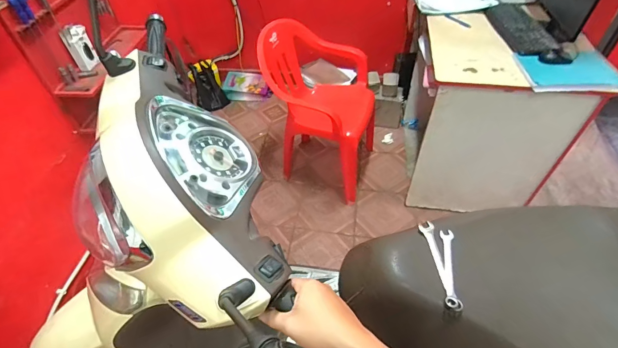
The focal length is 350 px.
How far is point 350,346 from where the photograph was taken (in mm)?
372

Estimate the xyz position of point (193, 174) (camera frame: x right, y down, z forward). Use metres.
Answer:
(-0.146, 0.000, 0.432)

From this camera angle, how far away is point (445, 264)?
0.63 metres

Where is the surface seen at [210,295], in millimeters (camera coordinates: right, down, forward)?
(-121, 149, 418)

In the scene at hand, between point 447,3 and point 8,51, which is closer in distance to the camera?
point 8,51

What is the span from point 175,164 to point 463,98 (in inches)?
47.18

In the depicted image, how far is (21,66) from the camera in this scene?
1245 mm

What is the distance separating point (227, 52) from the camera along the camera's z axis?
8.196ft

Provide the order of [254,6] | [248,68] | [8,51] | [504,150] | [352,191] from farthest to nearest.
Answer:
[248,68], [254,6], [352,191], [504,150], [8,51]

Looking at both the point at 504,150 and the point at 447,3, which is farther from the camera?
the point at 447,3

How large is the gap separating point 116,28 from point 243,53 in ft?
3.00

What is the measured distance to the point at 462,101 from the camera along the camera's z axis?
1333 millimetres

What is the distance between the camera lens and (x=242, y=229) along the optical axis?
42.4cm

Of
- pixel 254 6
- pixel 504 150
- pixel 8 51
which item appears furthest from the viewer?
pixel 254 6

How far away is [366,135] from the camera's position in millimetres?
2026

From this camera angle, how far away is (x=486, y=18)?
1.60 metres

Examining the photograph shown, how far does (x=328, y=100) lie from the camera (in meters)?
1.73

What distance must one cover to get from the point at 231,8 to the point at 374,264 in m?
2.19

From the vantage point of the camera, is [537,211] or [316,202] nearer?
[537,211]

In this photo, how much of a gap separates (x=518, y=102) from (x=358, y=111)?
2.137 ft

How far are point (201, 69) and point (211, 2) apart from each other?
44.0cm

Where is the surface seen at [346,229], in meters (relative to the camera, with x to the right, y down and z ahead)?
(0.182, 0.273, 1.690)

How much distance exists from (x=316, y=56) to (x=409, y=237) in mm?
1966
